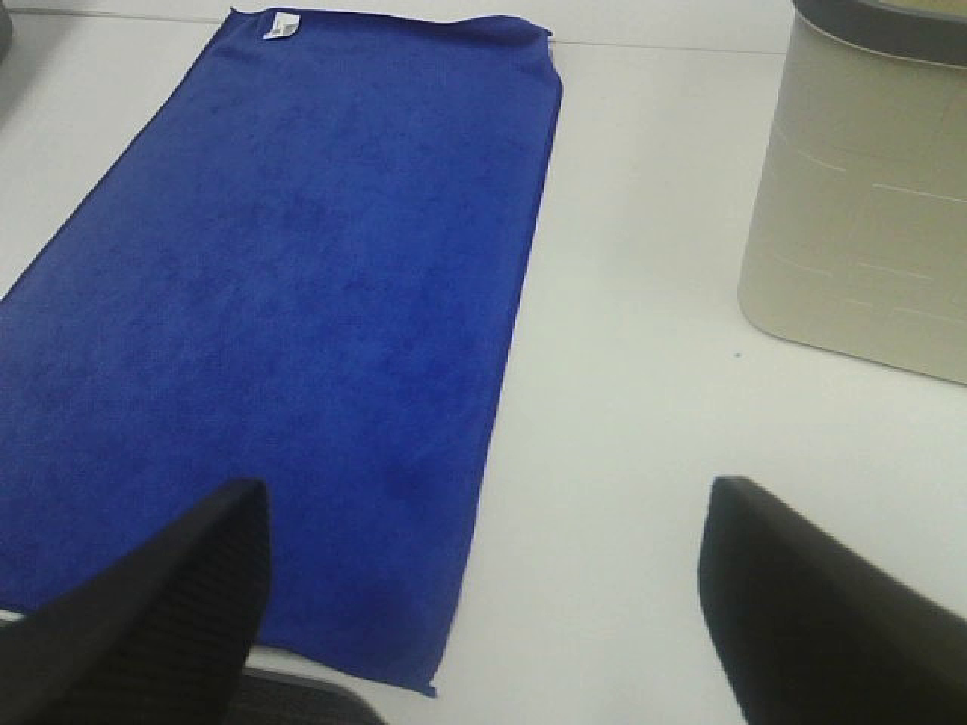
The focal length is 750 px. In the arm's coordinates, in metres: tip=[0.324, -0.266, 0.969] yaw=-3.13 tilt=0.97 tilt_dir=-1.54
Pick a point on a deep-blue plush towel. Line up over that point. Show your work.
Deep-blue plush towel: at (277, 298)
Where the gripper would land: below the image
Offset right in the image ≈ -0.130 m
Offset up in the image ≈ 0.258 m
Image right, in the arm's axes = (cos(yaw), sin(yaw)) = (cos(-3.13), sin(-3.13)) = (-1.000, -0.012)
Image up, in the arm's axes = (-sin(yaw), cos(yaw)) = (0.012, -1.000)
Move = offset right × image right + offset up × image up = -0.130 × (-1.000, -0.012) + 0.258 × (0.012, -1.000) = (0.133, -0.256) m
New position = tip + move = (0.324, -0.266) + (0.133, -0.256) = (0.457, -0.522) m
Distance to move = √(0.133² + (-0.256)²) = 0.288 m
Lined up already (within 0.02 m)? 0.288 ≥ 0.02, so no
